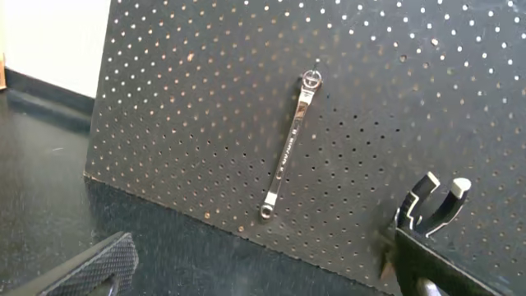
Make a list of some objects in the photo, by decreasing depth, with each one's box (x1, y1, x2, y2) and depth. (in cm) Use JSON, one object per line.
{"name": "black pegboard", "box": [86, 0, 526, 293], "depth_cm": 35.9}
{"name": "silver wrench", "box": [261, 70, 322, 220], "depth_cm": 31.4}

